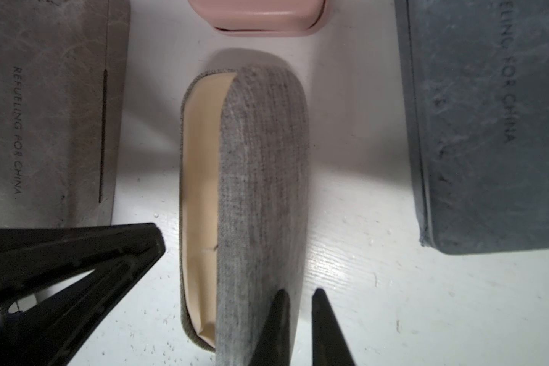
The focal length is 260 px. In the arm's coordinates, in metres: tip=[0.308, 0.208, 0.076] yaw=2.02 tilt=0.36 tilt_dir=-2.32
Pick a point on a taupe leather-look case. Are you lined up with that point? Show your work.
Taupe leather-look case: pixel (44, 99)
Going straight down, the gripper lands at: (312, 229)
Offset right in the image ≈ -0.138 m
Offset up in the image ≈ 0.072 m
Image right, in the arm's axes = (cos(yaw), sin(yaw)) = (cos(2.02), sin(2.02)) = (-0.434, 0.901)
Image up, in the arm's axes = (-sin(yaw), cos(yaw)) = (-0.901, -0.434)
Move = offset right * image right + offset up * image up = -0.138 * (-0.434, 0.901) + 0.072 * (-0.901, -0.434) = (-0.005, -0.156) m
New position = tip + move = (0.308, 0.208) + (-0.005, -0.156) = (0.303, 0.052) m
Distance to move = sqrt((-0.005)^2 + (-0.156)^2) = 0.156 m
Lined up (within 0.02 m)? 0.156 >= 0.02, so no
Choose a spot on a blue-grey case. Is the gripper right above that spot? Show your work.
Blue-grey case: pixel (500, 87)
Going straight down, the gripper lands at: (312, 229)
Offset right in the image ≈ 0.080 m
Offset up in the image ≈ 0.076 m
Image right, in the arm's axes = (cos(yaw), sin(yaw)) = (cos(2.02), sin(2.02)) = (-0.434, 0.901)
Image up, in the arm's axes = (-sin(yaw), cos(yaw)) = (-0.901, -0.434)
Move = offset right * image right + offset up * image up = 0.080 * (-0.434, 0.901) + 0.076 * (-0.901, -0.434) = (-0.103, 0.039) m
New position = tip + move = (0.308, 0.208) + (-0.103, 0.039) = (0.205, 0.247) m
Distance to move = sqrt((-0.103)^2 + 0.039^2) = 0.110 m
Lined up (within 0.02 m)? 0.110 >= 0.02, so no
